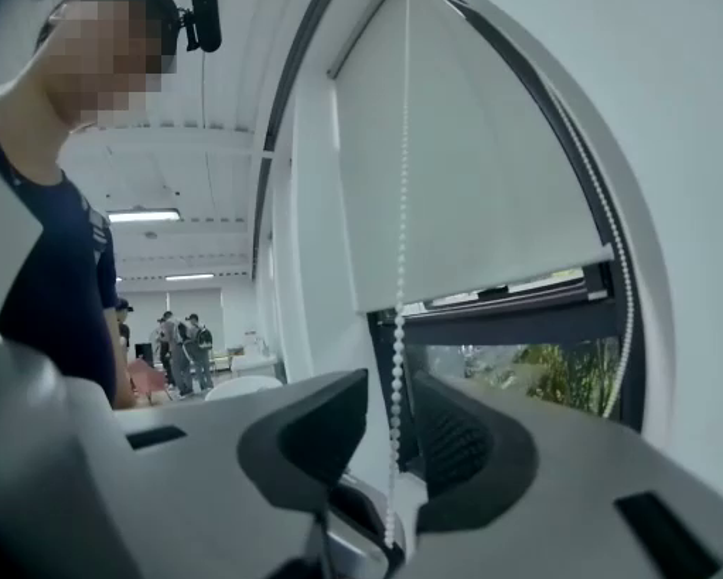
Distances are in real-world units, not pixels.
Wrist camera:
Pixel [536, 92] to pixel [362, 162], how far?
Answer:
24.5 inches
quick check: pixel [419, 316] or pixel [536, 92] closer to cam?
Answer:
pixel [536, 92]
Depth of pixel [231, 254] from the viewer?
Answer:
175.5 inches
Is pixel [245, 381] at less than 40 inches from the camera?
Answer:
no
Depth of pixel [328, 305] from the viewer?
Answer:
30.6 inches
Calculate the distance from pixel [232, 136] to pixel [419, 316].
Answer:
86.8 inches
